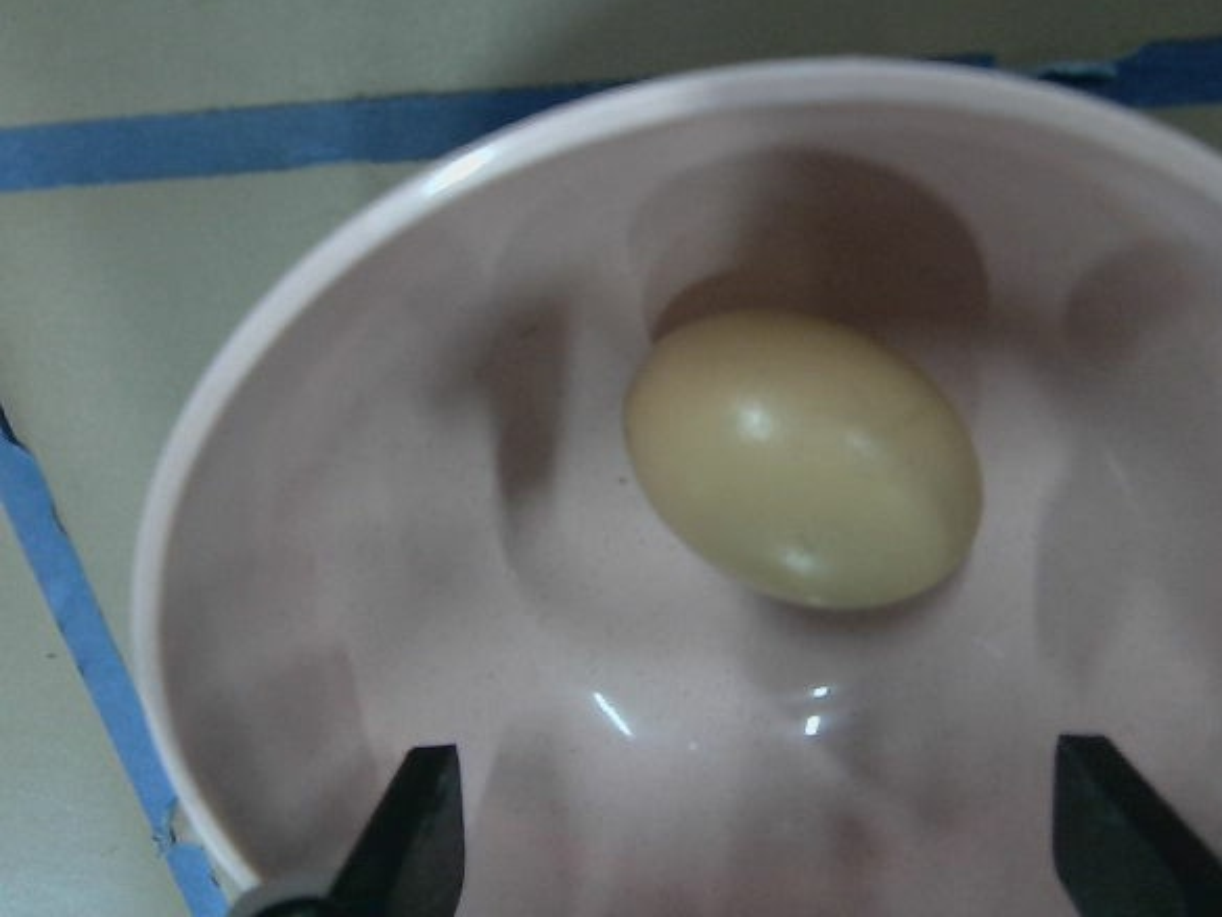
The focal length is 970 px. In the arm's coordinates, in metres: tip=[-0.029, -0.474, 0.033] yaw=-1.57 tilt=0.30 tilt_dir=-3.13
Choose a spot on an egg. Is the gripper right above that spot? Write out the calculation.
Egg: pixel (791, 446)
Where the gripper would land: (740, 668)
Offset right in the picture ≈ 0.006 m
Offset up in the picture ≈ 0.058 m
Picture right, in the arm's axes = (cos(yaw), sin(yaw)) = (cos(-1.57), sin(-1.57)) = (0.001, -1.000)
Picture up, in the arm's axes = (-sin(yaw), cos(yaw)) = (1.000, 0.001)
Move = offset right × picture right + offset up × picture up = 0.006 × (0.001, -1.000) + 0.058 × (1.000, 0.001) = (0.058, -0.006) m
Target = tip + move = (-0.029, -0.474) + (0.058, -0.006) = (0.029, -0.480) m
Length of the move = √(0.058² + (-0.006)²) = 0.058 m
Lined up (within 0.02 m)? 0.058 ≥ 0.02, so no
